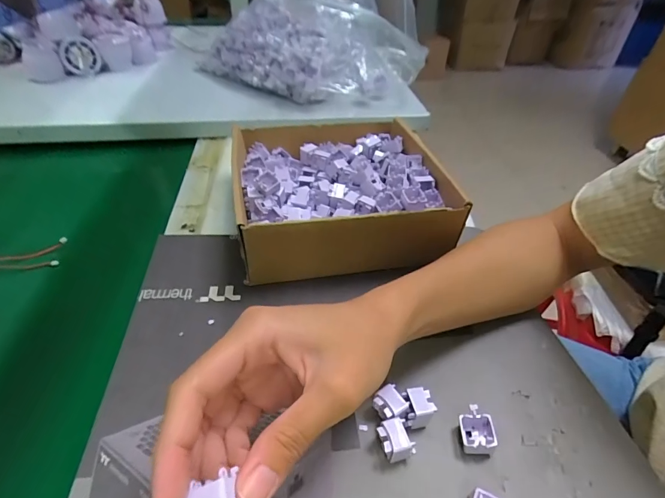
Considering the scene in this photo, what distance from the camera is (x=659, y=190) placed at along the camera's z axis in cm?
27.4

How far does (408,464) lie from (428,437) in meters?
0.024

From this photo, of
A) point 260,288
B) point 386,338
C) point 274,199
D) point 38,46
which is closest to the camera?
point 386,338

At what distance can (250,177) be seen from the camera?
1.301 ft

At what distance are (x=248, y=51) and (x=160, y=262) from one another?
1.332 feet

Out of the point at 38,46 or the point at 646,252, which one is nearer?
the point at 646,252

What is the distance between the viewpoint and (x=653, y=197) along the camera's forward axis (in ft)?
0.908

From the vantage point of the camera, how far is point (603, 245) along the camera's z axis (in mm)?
317

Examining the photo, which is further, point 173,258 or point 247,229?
point 173,258

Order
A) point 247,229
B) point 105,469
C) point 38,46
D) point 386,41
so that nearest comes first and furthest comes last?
point 105,469, point 247,229, point 386,41, point 38,46

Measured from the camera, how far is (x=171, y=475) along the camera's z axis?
144mm

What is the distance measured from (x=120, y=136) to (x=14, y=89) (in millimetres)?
302

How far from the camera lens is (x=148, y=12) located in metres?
0.756

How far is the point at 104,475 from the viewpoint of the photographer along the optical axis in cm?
22.1

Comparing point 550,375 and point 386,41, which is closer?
point 550,375

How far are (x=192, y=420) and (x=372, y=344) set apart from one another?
0.090 meters

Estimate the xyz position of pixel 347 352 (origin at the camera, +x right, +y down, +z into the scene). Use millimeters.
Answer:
(7, 52, 187)

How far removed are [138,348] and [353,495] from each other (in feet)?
0.609

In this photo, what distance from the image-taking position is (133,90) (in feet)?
2.272

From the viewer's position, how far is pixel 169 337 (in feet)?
0.968

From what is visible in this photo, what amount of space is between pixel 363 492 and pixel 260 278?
0.595 ft

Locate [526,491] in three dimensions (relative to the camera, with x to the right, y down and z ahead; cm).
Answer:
(11.8, 14.8, 23.0)

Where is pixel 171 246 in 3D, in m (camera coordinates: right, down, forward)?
(-0.163, -0.003, 0.380)
